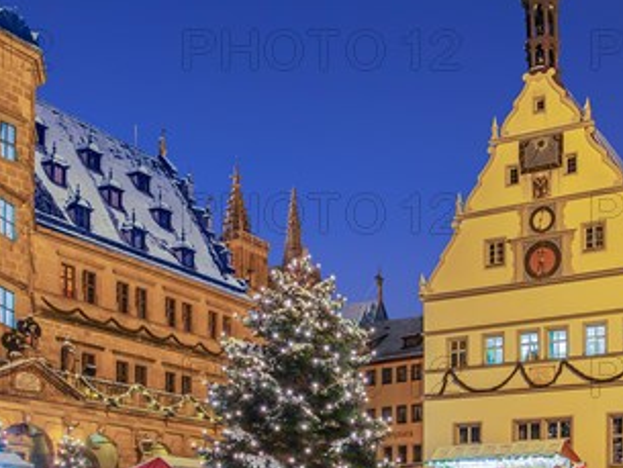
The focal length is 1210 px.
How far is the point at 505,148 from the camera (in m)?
54.1

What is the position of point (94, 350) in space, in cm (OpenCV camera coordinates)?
(-964, 521, 5449)

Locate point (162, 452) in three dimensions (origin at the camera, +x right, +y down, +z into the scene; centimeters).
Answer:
(-646, 948, 5262)

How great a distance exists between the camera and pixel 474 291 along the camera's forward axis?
178 ft

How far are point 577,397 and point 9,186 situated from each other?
24987 mm

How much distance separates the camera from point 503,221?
53.6 m

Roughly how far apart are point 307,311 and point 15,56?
1943 centimetres

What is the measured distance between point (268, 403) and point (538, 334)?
19465 mm

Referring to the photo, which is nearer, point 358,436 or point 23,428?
point 358,436

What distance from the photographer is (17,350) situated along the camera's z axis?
155 feet

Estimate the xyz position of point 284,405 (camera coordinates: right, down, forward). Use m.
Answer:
(-0.79, 5.11, 35.96)

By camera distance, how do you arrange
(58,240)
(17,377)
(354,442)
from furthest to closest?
(58,240) → (17,377) → (354,442)

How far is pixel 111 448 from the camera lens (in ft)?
169

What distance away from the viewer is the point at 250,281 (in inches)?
2917

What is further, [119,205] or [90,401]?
[119,205]

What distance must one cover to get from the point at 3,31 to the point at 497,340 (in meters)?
24.4

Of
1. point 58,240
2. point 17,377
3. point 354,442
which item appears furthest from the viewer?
point 58,240

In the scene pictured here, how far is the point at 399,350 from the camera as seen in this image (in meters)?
77.7

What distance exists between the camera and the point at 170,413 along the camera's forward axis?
181 ft

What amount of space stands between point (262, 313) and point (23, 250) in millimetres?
16039

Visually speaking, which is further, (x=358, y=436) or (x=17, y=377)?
(x=17, y=377)

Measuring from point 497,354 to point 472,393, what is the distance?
2072 millimetres

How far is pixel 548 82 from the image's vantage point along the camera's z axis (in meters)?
53.3
